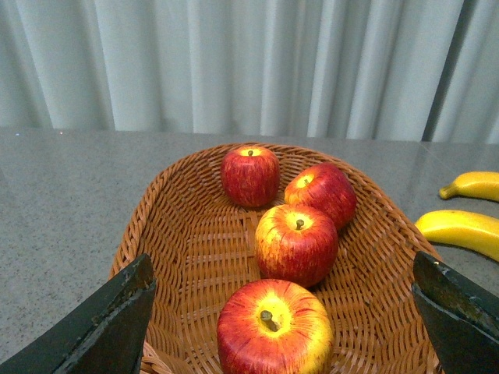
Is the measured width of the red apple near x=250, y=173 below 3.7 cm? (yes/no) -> no
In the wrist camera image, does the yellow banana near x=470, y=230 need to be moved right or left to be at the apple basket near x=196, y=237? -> left
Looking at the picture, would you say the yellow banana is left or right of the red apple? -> right
